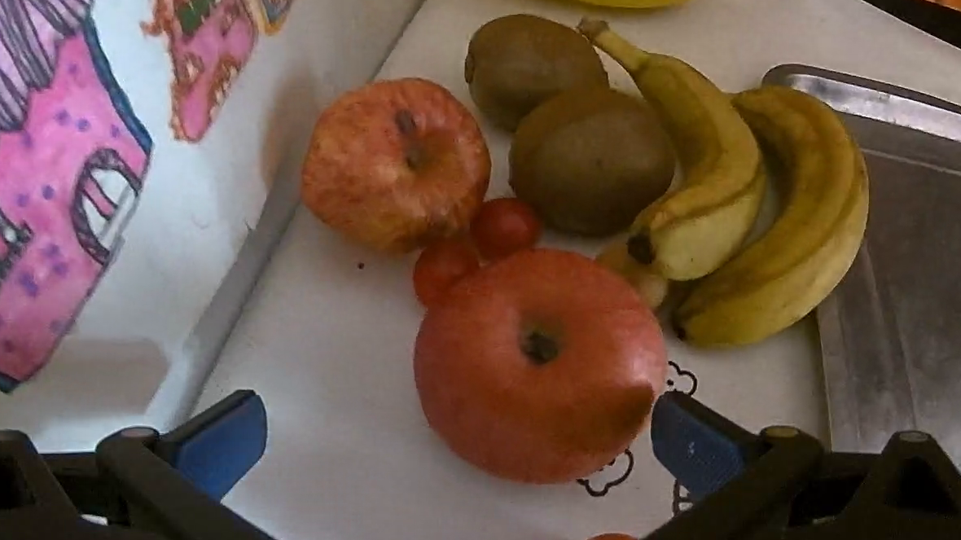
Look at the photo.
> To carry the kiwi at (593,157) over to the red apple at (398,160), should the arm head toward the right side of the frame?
No.
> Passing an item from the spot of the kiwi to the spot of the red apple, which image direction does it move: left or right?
Left.
